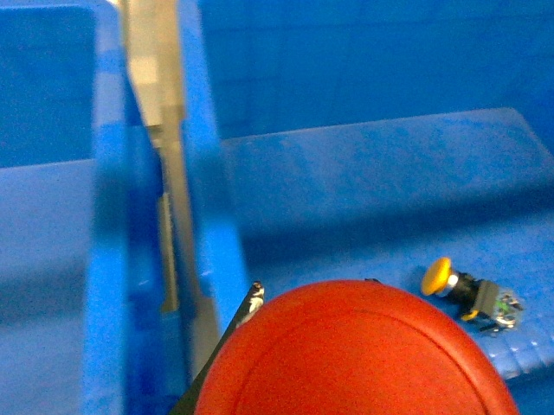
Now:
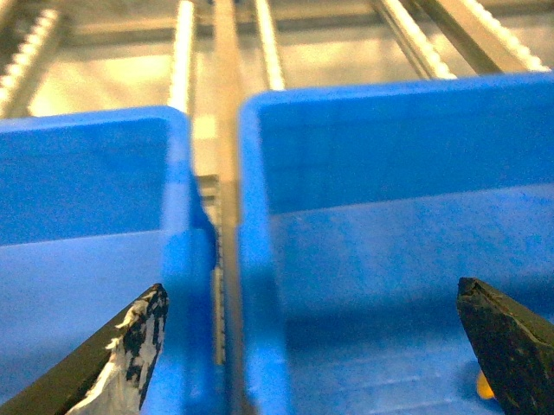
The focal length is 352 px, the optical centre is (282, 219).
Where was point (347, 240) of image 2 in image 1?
[299, 163]
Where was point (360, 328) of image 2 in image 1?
[313, 244]
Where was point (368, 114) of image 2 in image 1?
[316, 18]
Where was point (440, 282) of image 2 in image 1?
[388, 200]
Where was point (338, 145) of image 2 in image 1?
[286, 56]
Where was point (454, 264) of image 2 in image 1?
[402, 184]
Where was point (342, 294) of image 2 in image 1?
[295, 214]
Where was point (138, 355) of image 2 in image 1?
on the gripper
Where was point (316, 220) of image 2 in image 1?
[267, 144]
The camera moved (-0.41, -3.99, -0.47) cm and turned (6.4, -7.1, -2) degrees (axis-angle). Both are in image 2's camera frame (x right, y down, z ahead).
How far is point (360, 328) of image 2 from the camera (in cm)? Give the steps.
Match in image 1: (313, 244)
Lens distortion: small
With the camera's turn undone = (313, 244) rotated by (-6.4, 7.1, 2) degrees = (357, 287)
Parallax in y = 287 - 328 = -41 px
Pixels from centre = 287 - 219 = 68 px
Depth = (focal length * move down - pixels from centre * move ahead) / parallax = (352 * (-3.99) - 68 * (-0.47)) / (-41) = (-1404.48 - (-31.96)) / (-41) = -1372.52 / (-41) = 33.5 cm
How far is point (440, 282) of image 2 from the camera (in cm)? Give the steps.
Match in image 1: (388, 200)
Lens distortion: small
With the camera's turn undone = (388, 200) rotated by (-6.4, 7.1, 2) degrees = (438, 244)
Parallax in y = 244 - 282 = -38 px
Pixels from centre = 244 - 219 = 25 px
Depth = (focal length * move down - pixels from centre * move ahead) / parallax = (352 * (-3.99) - 25 * (-0.47)) / (-38) = (-1404.48 - (-11.75)) / (-38) = -1392.73 / (-38) = 36.7 cm
